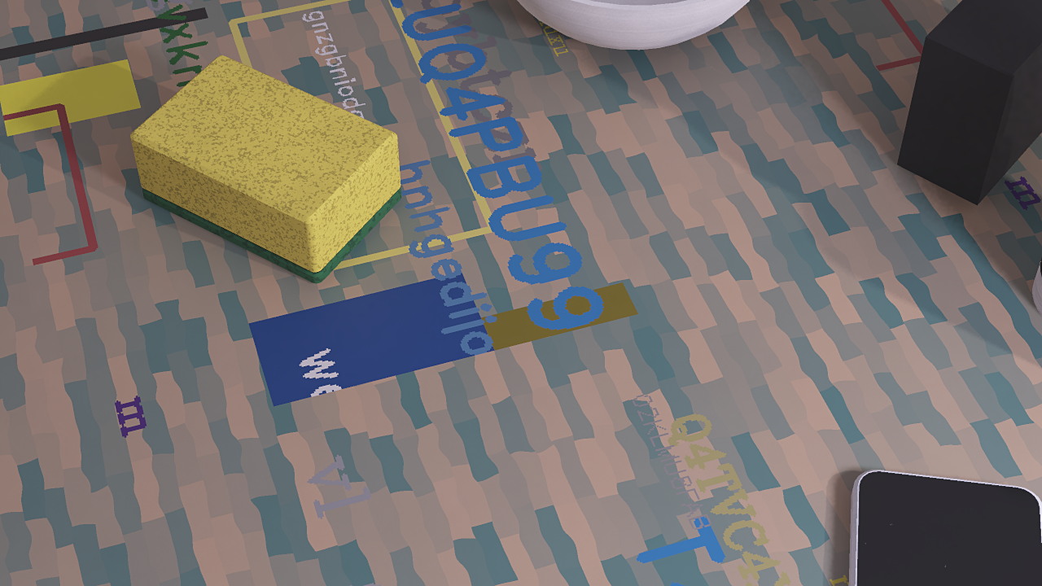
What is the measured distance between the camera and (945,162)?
0.763m

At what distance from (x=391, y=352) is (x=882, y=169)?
236mm

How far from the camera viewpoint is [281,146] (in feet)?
2.411

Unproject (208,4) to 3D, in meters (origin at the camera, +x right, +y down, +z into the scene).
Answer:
(-0.150, -0.139, 0.856)

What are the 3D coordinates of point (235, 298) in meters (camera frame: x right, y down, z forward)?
(-0.117, 0.002, 0.731)

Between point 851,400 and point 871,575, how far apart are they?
86 mm

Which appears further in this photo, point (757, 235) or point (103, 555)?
point (757, 235)

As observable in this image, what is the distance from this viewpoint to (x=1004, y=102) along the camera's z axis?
72.2cm

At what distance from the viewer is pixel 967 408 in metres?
0.694

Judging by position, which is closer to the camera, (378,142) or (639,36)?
(378,142)

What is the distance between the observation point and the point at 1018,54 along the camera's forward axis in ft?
2.361

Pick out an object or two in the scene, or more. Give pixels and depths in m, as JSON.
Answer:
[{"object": "sponge", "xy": [269, 167], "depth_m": 0.727}]

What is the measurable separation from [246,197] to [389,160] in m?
0.063

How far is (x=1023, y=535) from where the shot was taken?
2.117 feet

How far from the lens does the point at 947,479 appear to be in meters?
0.661

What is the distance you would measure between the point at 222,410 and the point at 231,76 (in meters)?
0.156

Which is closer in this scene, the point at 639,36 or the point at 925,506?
the point at 925,506

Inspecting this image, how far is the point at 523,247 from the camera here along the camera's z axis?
2.462 feet
